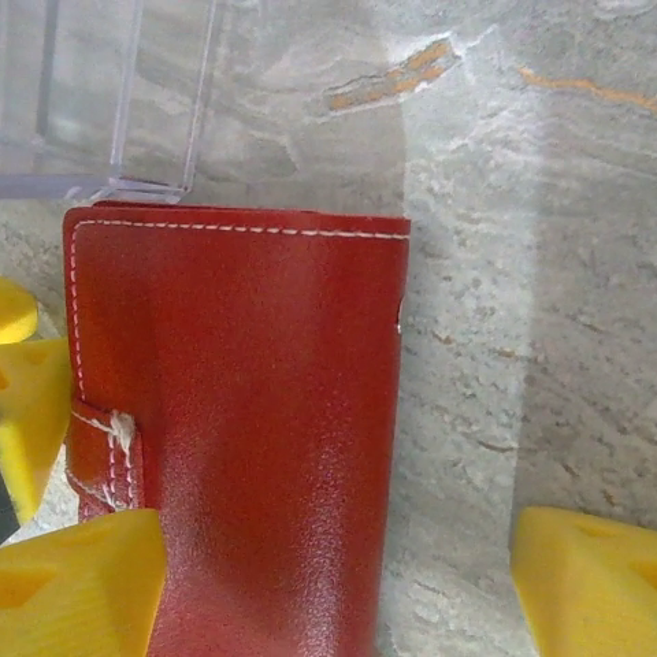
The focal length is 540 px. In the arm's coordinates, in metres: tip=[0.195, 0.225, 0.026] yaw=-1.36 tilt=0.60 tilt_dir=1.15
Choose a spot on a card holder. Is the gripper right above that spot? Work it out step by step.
Card holder: pixel (238, 411)
Where the gripper would land: (341, 531)
Gap right in the image ~ -0.017 m
Gap up in the image ~ 0.021 m
Image right, in the arm's axes = (cos(yaw), sin(yaw)) = (cos(-1.36), sin(-1.36)) = (0.209, -0.978)
Image up, in the arm's axes = (-sin(yaw), cos(yaw)) = (0.978, 0.209)
Move = gap right * image right + gap up * image up = -0.017 * (0.209, -0.978) + 0.021 * (0.978, 0.209) = (0.017, 0.021) m
New position = tip + move = (0.195, 0.225) + (0.017, 0.021) = (0.212, 0.246) m
Distance to move = sqrt(0.017**2 + 0.021**2) = 0.027 m
Lined up (within 0.02 m)? 0.027 >= 0.02, so no
